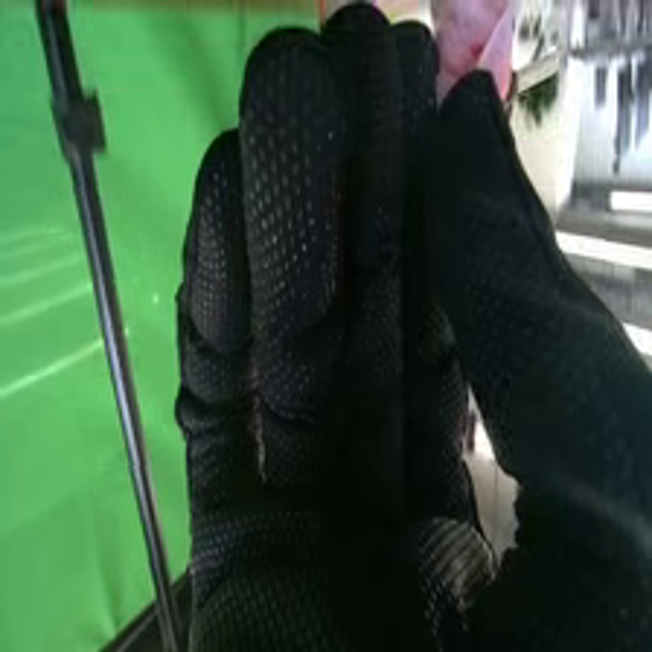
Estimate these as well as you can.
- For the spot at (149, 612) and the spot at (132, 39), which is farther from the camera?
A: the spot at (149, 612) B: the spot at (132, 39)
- A
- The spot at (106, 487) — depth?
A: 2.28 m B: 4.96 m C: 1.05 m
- C
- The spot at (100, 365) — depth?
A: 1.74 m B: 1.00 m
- B
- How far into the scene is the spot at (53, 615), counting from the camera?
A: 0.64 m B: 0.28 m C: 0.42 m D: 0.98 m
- D
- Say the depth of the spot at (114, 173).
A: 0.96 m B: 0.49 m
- A
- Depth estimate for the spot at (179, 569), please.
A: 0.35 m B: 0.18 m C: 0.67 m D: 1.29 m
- D
